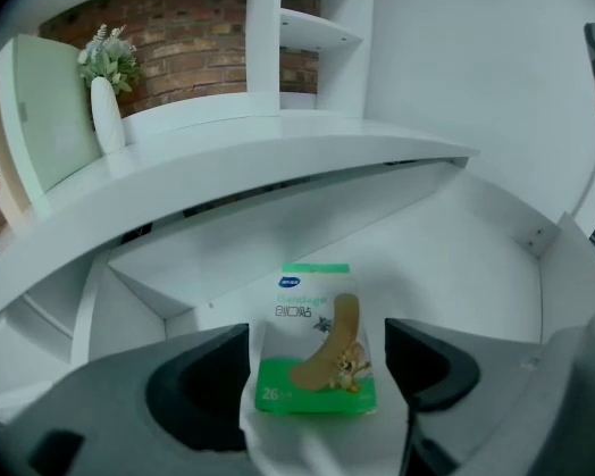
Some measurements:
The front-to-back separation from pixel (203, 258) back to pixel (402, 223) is 11 cm.
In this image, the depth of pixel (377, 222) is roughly 22 cm.
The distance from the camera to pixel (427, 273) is 16 cm.
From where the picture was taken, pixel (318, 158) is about 7 cm away.
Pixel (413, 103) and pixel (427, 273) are 78 cm apart.
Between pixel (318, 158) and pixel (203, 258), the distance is 10 cm.
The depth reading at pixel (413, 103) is 52 cm.
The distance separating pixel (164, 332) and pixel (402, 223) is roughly 31 cm.
